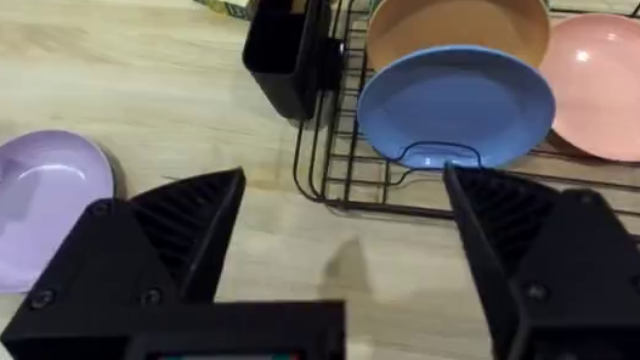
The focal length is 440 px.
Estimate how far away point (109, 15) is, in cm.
59.2
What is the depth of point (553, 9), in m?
0.55
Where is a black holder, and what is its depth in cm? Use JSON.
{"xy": [288, 45], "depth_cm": 48.7}
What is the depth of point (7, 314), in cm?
45.1
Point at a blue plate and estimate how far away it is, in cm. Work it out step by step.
Pixel: (456, 106)
Endpoints: (357, 109), (554, 104)
Apparent size = √((554 − 357)² + (109 − 104)²) = 197 px
Physical size ≈ 17.2 cm
Depth = focal length × physical size ÷ apparent size = 440 × 17.2 ÷ 197 = 38.4 cm
